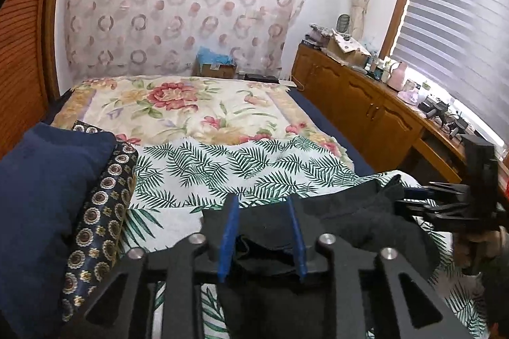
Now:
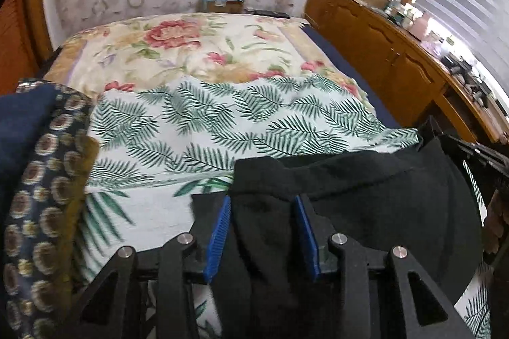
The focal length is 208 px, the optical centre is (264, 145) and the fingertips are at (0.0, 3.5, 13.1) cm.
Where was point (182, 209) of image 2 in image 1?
[195, 221]
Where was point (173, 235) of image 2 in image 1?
[185, 236]
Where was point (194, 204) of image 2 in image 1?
[204, 218]
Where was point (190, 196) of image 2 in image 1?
[202, 212]
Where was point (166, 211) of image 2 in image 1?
[183, 222]
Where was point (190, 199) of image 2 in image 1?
[201, 214]
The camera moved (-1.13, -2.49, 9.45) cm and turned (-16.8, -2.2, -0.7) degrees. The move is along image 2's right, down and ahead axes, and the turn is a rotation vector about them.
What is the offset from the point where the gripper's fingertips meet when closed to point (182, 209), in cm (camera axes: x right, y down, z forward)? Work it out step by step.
Match in image 1: (195, 221)
Lens distortion: small
Corrected for the turn = (195, 221) rotated by (16.8, 2.2, 0.7) degrees = (207, 156)
Parallax in y = 156 − 209 = -53 px
Pixels from centre = 156 − 145 = 11 px
Depth = (focal length × move down − pixels from centre × move ahead) / parallax = (208 × (-2.49) − 11 × 9.45) / (-53) = (-517.92 − 103.95) / (-53) = -621.87 / (-53) = 11.7 cm
Right of the camera ≈ -5.1 cm
Down from the camera ≈ 4.0 cm
From the fingertips = (right, down, depth) − fingertips = (-5.1, 4.0, 11.7) − (0.0, 3.5, 13.1) = (-5.1, 0.5, -1.4) cm
Between the fingers? no
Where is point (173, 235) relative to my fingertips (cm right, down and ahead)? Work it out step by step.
Match in image 1: (185, 236)
Lens distortion: noticeable, but triangulation still works here
Corrected for the turn = (185, 236) rotated by (16.8, 2.2, 0.7) degrees = (199, 168)
Parallax in y = 168 − 235 = -67 px
Pixels from centre = 168 − 145 = 23 px
Depth = (focal length × move down − pixels from centre × move ahead) / parallax = (208 × (-2.49) − 23 × 9.45) / (-67) = (-517.92 − 217.35) / (-67) = -735.27 / (-67) = 11.0 cm
Right of the camera ≈ -5.6 cm
Down from the camera ≈ 5.5 cm
From the fingertips = (right, down, depth) − fingertips = (-5.6, 5.5, 11.0) − (0.0, 3.5, 13.1) = (-5.6, 2.0, -2.1) cm
Between the fingers? no
